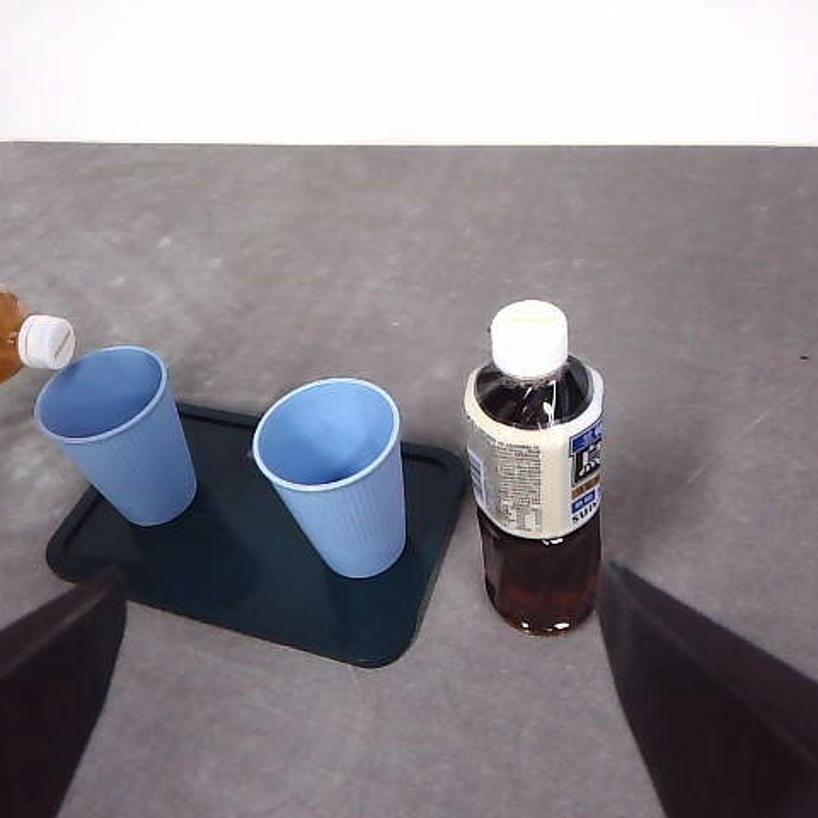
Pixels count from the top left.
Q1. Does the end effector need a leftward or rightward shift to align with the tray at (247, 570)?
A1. Left

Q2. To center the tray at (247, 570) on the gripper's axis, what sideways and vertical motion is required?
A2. Left 7.3 cm and down 20.2 cm

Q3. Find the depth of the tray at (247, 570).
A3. Around 49.0 cm

